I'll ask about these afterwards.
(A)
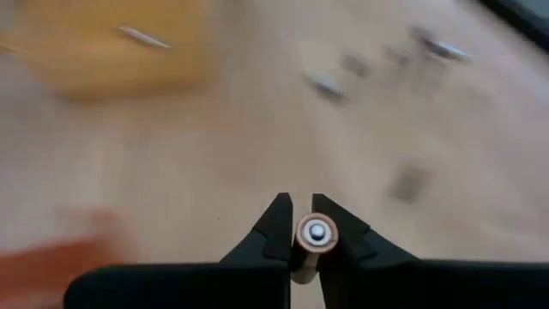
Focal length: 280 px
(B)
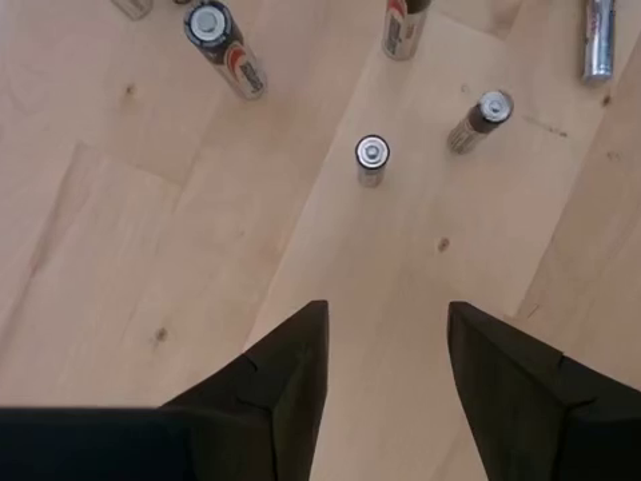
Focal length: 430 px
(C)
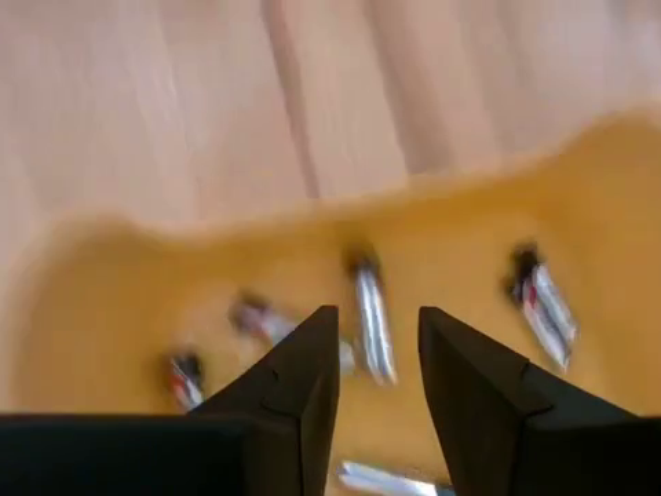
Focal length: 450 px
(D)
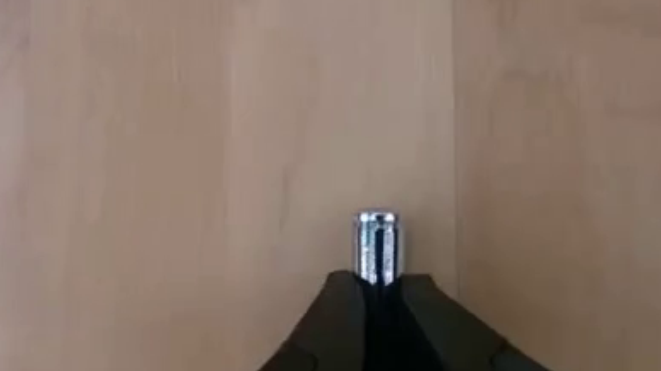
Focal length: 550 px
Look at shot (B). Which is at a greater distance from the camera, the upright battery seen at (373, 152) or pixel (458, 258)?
pixel (458, 258)

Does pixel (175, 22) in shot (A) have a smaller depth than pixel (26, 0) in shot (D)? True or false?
false

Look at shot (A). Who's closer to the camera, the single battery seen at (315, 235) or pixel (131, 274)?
pixel (131, 274)

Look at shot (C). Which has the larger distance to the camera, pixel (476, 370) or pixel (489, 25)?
pixel (489, 25)

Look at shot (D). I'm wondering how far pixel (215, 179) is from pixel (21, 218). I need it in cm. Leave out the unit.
3.6

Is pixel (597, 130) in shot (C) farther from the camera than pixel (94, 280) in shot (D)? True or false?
true

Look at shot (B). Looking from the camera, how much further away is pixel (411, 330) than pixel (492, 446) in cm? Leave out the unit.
8.5

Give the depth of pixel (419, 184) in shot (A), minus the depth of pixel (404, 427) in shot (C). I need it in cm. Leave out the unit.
4.9

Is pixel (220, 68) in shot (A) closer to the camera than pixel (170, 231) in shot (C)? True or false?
false

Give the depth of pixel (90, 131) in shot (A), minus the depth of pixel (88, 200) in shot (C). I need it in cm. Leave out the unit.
7.8

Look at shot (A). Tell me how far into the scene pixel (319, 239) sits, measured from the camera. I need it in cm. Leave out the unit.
7.3

